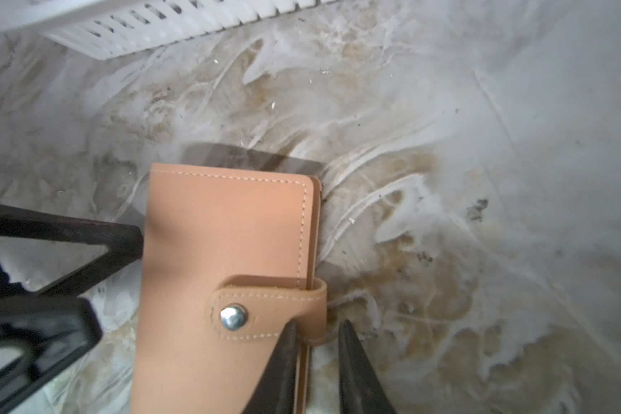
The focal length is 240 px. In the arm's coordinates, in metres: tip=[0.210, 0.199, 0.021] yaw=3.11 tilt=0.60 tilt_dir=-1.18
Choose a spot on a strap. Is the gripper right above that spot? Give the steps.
Strap: pixel (267, 300)
Going straight down, the gripper lands at: (320, 335)
Error right in the image ≈ -0.019 m
Error up in the image ≈ 0.014 m
Image right, in the arm's axes = (cos(yaw), sin(yaw)) = (cos(3.11), sin(3.11)) = (-1.000, 0.032)
Image up, in the arm's axes = (-sin(yaw), cos(yaw)) = (-0.032, -1.000)
Move = error right × image right + error up × image up = -0.019 × (-1.000, 0.032) + 0.014 × (-0.032, -1.000) = (0.019, -0.015) m
Target = tip + move = (0.210, 0.199) + (0.019, -0.015) = (0.229, 0.184) m
Distance to move = √(0.019² + (-0.015)²) = 0.024 m
Lined up (within 0.02 m)? 0.024 ≥ 0.02, so no
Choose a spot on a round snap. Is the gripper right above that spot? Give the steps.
Round snap: pixel (233, 316)
Going straight down, the gripper lands at: (320, 335)
Error right in the image ≈ -0.032 m
Error up in the image ≈ 0.008 m
Image right, in the arm's axes = (cos(yaw), sin(yaw)) = (cos(3.11), sin(3.11)) = (-1.000, 0.032)
Image up, in the arm's axes = (-sin(yaw), cos(yaw)) = (-0.032, -1.000)
Move = error right × image right + error up × image up = -0.032 × (-1.000, 0.032) + 0.008 × (-0.032, -1.000) = (0.032, -0.009) m
Target = tip + move = (0.210, 0.199) + (0.032, -0.009) = (0.242, 0.190) m
Distance to move = √(0.032² + (-0.009)²) = 0.033 m
Lined up (within 0.02 m)? 0.033 ≥ 0.02, so no
